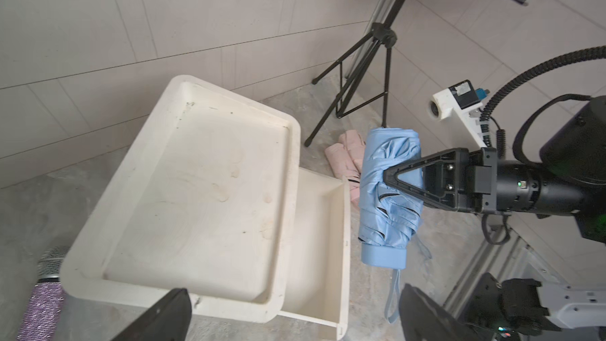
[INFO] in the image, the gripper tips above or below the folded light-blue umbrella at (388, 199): below
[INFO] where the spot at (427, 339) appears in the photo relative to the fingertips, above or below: below
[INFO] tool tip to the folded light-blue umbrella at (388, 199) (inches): 8.7
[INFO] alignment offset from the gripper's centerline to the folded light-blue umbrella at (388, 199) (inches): 4.5 right and 3.0 down
